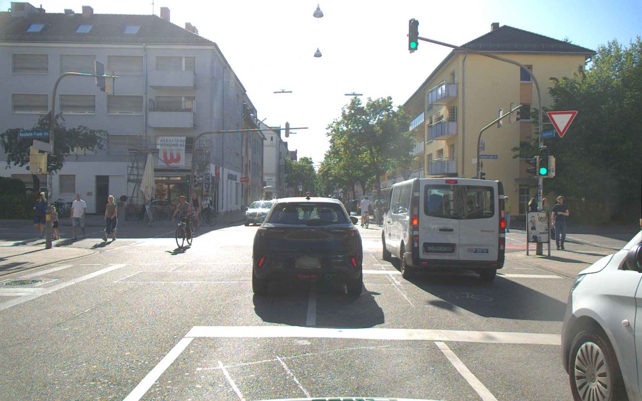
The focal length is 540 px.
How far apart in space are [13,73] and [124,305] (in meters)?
39.2

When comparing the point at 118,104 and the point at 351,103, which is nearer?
the point at 118,104

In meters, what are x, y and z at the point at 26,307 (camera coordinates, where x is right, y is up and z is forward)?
(-4.35, -1.53, 7.84)

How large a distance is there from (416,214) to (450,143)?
34216 millimetres

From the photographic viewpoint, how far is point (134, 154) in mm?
39979

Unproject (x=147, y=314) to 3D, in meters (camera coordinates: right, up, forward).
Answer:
(-2.37, -1.48, 7.16)

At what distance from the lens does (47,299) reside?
27.9ft

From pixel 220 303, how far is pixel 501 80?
37098mm

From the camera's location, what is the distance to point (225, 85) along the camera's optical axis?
46257mm

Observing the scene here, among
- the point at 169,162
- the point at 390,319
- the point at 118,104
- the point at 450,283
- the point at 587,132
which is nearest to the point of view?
the point at 390,319

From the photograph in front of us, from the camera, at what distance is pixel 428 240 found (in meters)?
10.1

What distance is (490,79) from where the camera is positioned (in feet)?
133

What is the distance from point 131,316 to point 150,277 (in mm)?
3799

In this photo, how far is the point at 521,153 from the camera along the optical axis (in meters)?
37.3

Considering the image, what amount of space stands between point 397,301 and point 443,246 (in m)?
2.15

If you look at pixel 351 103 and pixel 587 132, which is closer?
pixel 587 132

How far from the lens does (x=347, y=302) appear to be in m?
8.15

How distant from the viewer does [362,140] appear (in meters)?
46.8

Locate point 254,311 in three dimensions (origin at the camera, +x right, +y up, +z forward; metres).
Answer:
(-0.99, -1.51, 7.47)

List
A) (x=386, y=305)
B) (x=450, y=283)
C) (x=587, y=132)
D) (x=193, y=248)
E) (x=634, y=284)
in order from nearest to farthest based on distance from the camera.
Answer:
(x=634, y=284), (x=386, y=305), (x=450, y=283), (x=193, y=248), (x=587, y=132)

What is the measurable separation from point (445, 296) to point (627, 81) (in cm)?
3396

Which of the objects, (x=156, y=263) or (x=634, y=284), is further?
(x=156, y=263)

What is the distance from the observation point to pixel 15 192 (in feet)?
116
